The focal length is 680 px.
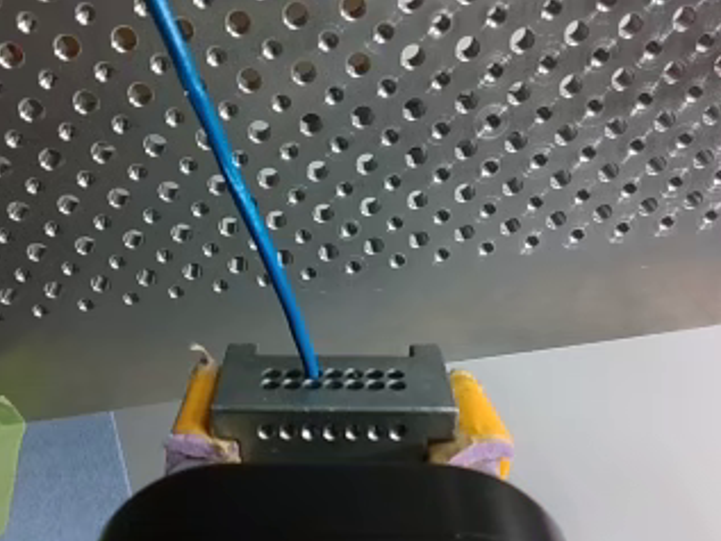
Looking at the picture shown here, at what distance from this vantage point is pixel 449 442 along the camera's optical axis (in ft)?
0.354

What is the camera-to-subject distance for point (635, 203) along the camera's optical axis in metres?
0.307

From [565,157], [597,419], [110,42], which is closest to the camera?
[110,42]

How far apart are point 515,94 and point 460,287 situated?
0.296ft

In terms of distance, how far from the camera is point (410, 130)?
0.889 feet

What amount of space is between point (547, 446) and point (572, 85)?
1.118ft

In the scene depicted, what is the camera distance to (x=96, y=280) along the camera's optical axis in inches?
11.58

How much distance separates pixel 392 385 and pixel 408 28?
0.569 feet

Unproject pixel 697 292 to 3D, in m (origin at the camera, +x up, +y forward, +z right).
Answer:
(-0.011, 0.338, 0.161)

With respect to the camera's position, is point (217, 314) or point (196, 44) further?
point (217, 314)

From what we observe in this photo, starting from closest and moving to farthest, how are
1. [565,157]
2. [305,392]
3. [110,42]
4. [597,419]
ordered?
1. [305,392]
2. [110,42]
3. [565,157]
4. [597,419]

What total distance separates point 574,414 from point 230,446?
1.493ft

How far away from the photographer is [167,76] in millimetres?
243

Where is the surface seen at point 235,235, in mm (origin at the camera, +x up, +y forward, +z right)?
(15, 284, -52)

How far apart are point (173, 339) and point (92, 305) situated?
0.039 meters

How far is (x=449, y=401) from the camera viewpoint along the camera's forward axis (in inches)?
4.18

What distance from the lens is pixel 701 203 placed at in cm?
31.1

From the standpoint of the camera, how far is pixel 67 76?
9.46 inches

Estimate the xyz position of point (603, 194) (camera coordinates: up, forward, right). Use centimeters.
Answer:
(3.3, 30.2, 10.4)

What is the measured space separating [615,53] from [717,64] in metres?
0.043

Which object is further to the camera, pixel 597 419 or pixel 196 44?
pixel 597 419

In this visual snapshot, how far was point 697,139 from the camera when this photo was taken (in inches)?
11.52

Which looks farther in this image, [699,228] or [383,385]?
[699,228]
